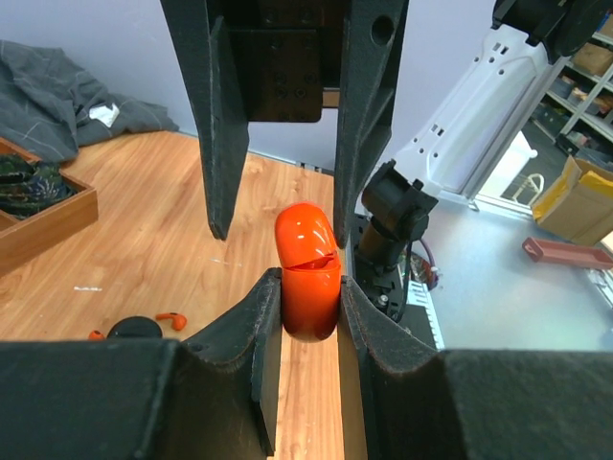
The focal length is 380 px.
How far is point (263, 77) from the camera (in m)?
0.18
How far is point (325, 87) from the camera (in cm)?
18.7
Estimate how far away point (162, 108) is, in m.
0.72
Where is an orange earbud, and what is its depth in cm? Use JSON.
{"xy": [179, 321], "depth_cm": 38.6}
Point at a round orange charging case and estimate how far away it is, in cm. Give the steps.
Position in the image: (307, 251)
Edges: (304, 202), (315, 340)
Span in the image = sqrt((315 - 304)^2 + (340 - 202)^2) = 138 px
Real span ≈ 4.7 cm
Distance = focal length * real span / span in the image = 380 * 4.7 / 138 = 12.9 cm
